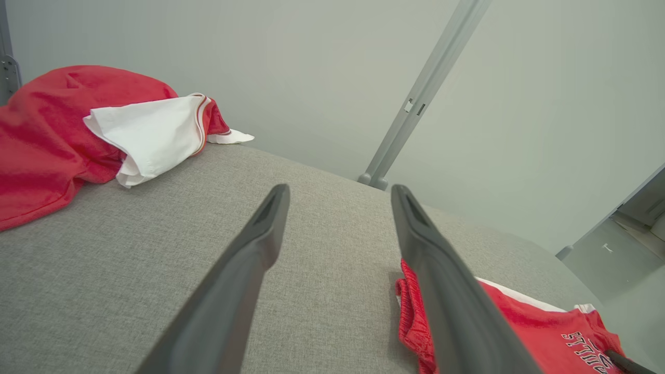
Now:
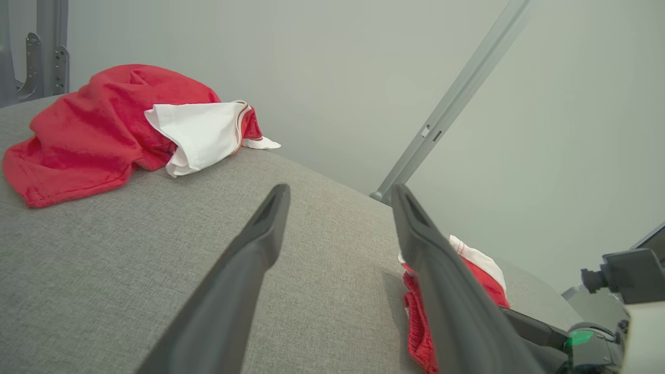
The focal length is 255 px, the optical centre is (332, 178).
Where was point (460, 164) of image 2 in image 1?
[446, 137]
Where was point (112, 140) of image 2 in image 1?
[48, 155]
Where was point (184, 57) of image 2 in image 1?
[141, 52]
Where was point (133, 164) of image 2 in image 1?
[75, 180]
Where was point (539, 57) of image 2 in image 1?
[519, 15]
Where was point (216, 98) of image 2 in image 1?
[172, 94]
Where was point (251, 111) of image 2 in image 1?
[212, 103]
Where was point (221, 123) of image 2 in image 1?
[176, 121]
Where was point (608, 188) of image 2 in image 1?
[596, 145]
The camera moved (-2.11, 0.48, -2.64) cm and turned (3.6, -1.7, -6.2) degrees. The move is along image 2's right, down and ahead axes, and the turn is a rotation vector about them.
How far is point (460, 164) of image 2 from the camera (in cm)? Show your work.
Same point in image 1: (446, 137)
Lens distortion: small
Without the rotation = (446, 137) rotated by (-3.6, 1.7, 6.2) degrees = (457, 166)
Parallax in x = 457 - 460 = -3 px, too small to triangulate
Depth by eye ≈ 79.4 cm
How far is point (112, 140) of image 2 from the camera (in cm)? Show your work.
Same point in image 1: (48, 155)
Lens distortion: too large to triangulate
Depth by eye ≈ 24.3 cm
